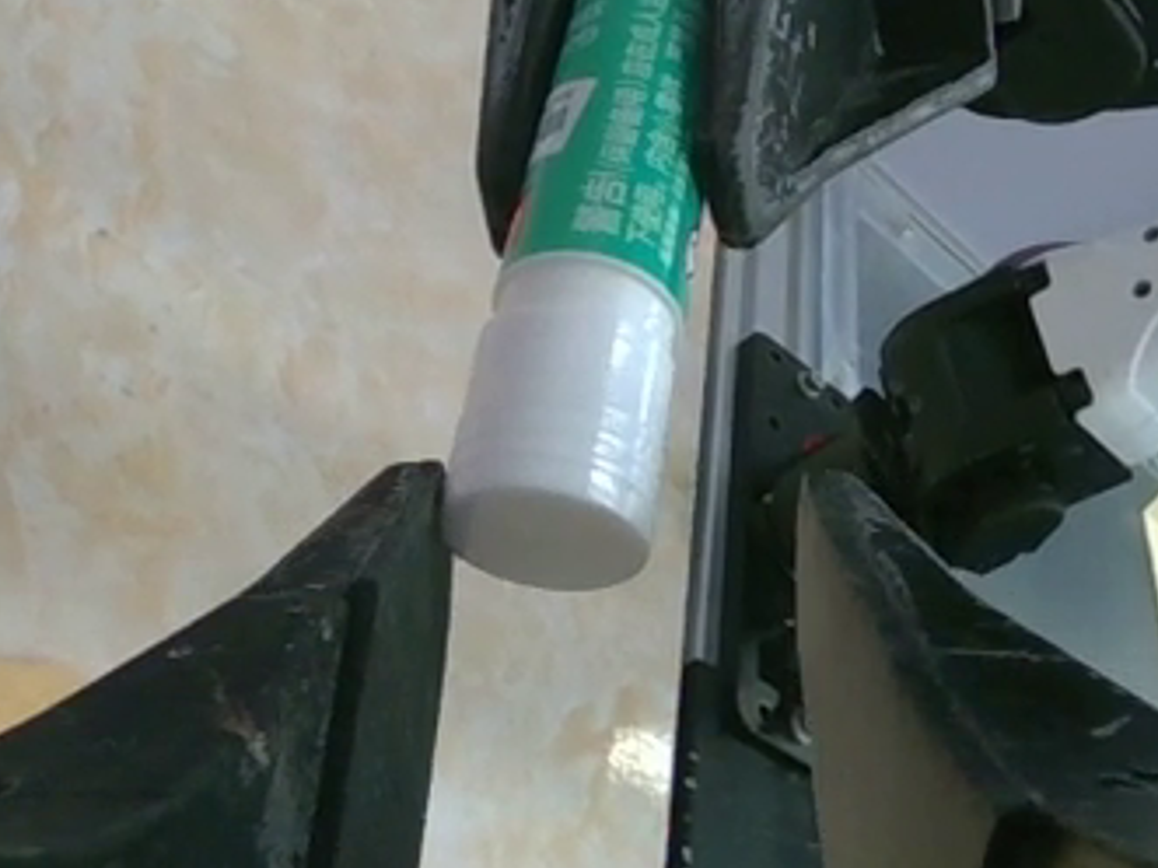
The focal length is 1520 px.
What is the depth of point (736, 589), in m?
0.573
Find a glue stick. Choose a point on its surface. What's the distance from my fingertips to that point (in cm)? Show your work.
Where the fingertips would meet: at (612, 512), depth: about 14.9 cm
Glue stick: at (561, 435), depth: about 13.4 cm
Ahead = object depth - fingertip depth = 13.4 - 14.9 = -1.5 cm
Right of the fingertips: about -0.5 cm
Down from the fingertips: about -0.9 cm
Distance = sqrt(ahead^2 + right^2 + down^2) = sqrt((-1.5)^2 + (-0.5)^2 + (-0.9)^2) = 1.8 cm
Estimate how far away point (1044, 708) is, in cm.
8.6
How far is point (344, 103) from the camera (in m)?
0.560
